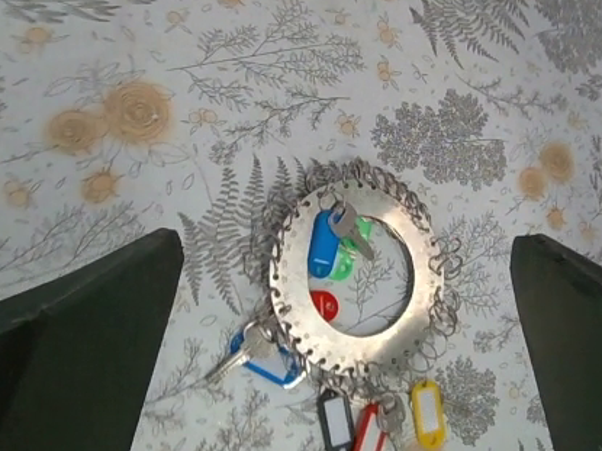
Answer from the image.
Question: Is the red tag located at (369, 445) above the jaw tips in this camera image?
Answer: no

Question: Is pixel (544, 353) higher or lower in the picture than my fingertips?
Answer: lower

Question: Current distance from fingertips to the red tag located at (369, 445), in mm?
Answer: 289

